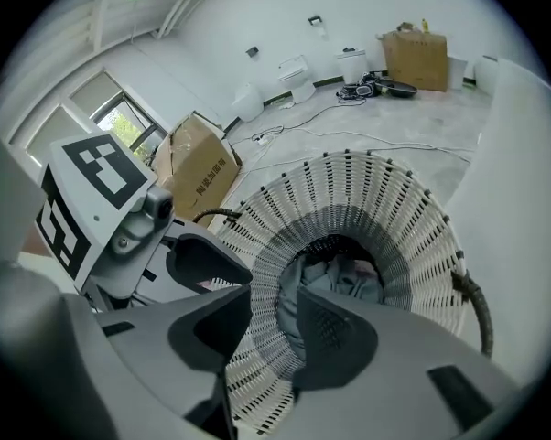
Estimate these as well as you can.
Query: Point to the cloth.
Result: (337, 275)
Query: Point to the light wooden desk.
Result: This photo doesn't show any light wooden desk.
